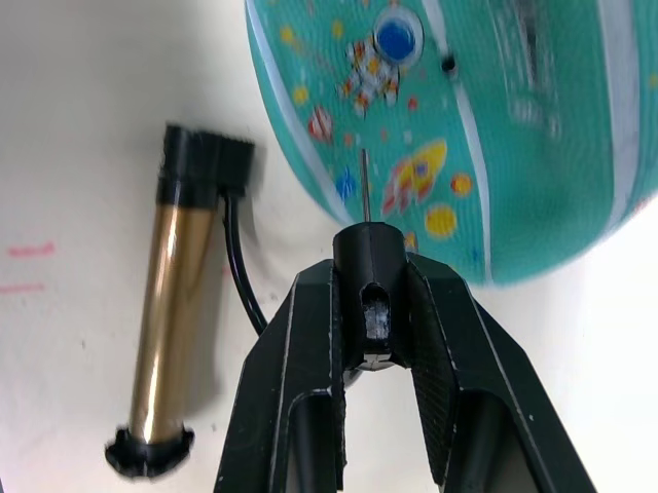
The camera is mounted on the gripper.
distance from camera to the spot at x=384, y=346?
Depth: 7.8cm.
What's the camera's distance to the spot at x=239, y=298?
Approximately 22.9cm.
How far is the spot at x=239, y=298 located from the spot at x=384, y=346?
About 16.2cm.
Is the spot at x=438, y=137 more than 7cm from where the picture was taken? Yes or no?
Yes.
